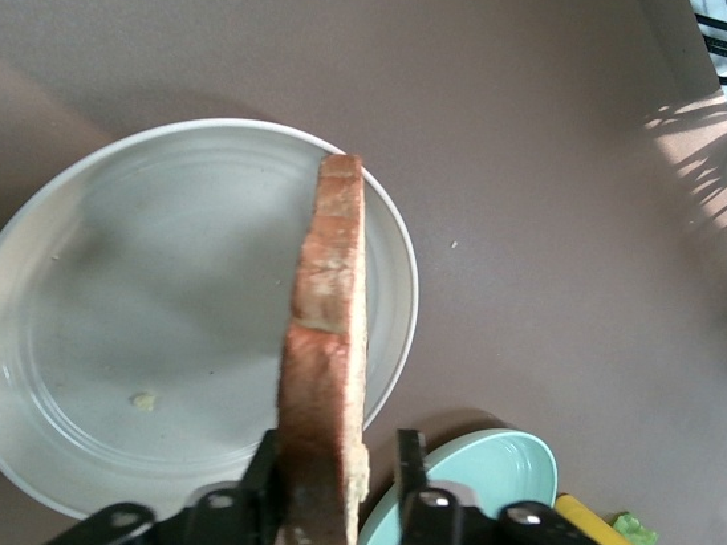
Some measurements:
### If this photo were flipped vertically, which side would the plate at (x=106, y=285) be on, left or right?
left

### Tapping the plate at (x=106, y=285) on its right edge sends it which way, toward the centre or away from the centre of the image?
away from the centre

